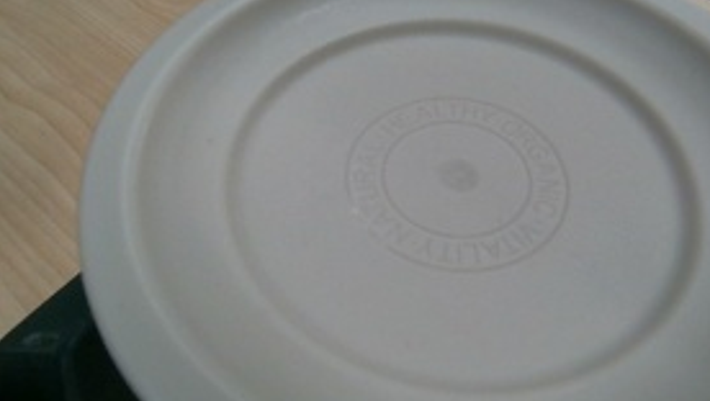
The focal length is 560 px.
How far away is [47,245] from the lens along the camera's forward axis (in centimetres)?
25.4

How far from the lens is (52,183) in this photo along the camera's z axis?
0.278 meters

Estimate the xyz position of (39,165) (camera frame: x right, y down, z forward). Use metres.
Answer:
(-0.158, -0.017, 0.287)

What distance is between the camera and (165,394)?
0.057m

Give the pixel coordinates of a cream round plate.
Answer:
(464, 183)

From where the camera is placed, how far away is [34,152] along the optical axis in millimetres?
293

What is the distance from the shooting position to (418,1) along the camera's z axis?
0.094 metres

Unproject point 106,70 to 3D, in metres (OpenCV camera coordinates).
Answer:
(-0.146, -0.077, 0.338)

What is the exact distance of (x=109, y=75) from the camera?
336 millimetres

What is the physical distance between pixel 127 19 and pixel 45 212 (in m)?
0.166

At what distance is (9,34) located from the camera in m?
0.366

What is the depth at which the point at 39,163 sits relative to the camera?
28.8 cm
